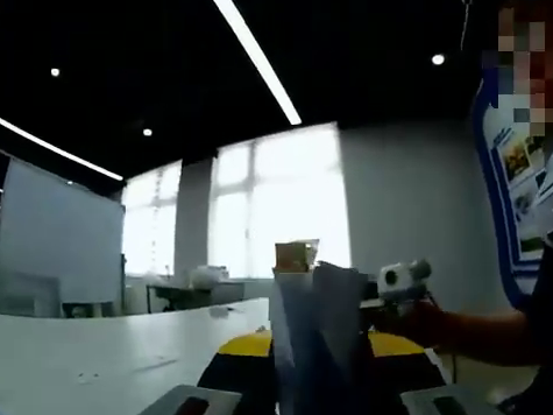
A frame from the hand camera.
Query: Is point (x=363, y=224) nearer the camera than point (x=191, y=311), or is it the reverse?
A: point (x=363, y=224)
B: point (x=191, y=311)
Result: B
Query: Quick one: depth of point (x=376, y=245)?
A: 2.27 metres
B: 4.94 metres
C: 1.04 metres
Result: A
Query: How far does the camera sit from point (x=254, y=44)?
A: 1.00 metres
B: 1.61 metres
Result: B
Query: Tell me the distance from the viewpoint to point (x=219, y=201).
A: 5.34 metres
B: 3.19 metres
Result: B
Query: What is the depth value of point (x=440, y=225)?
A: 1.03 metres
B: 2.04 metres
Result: B
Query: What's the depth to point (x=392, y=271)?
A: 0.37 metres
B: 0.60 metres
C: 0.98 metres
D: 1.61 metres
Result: A
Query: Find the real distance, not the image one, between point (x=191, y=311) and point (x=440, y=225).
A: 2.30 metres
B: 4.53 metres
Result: A
